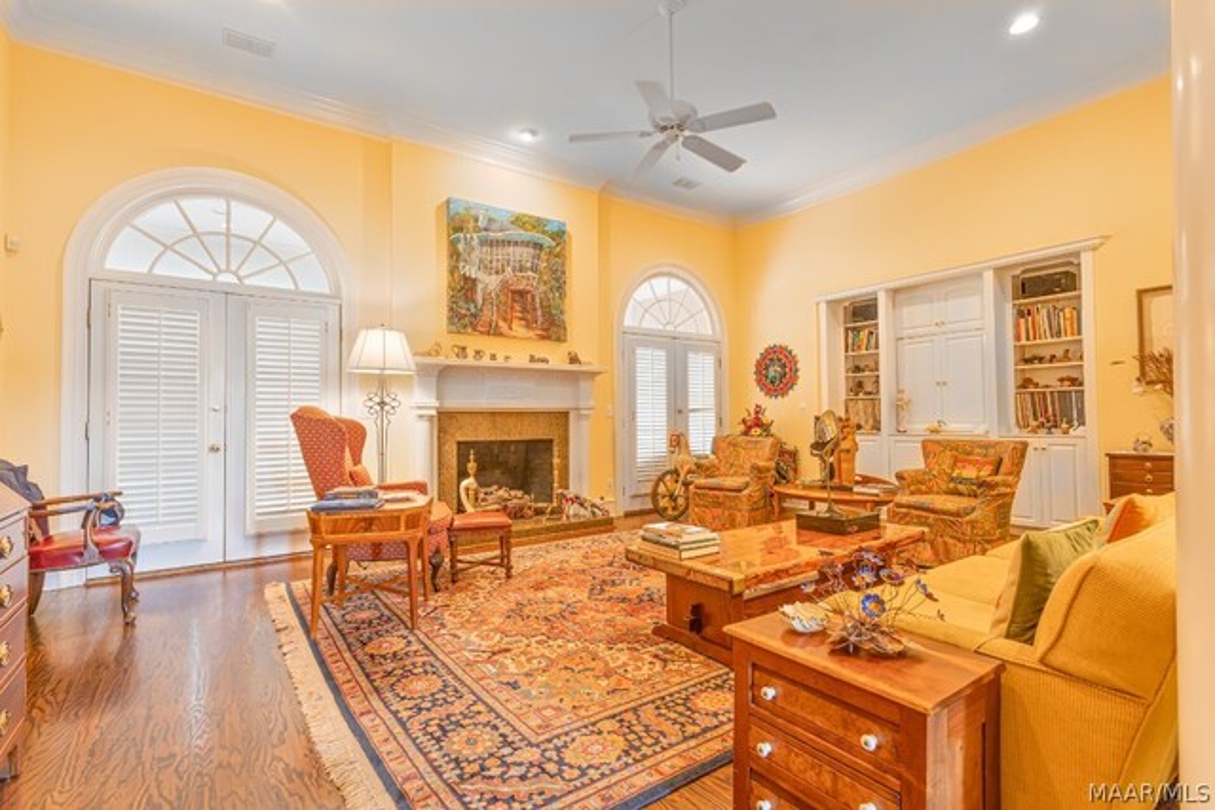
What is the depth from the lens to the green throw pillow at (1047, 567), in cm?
146.4
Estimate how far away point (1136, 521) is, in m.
1.704
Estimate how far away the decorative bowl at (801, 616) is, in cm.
153.6
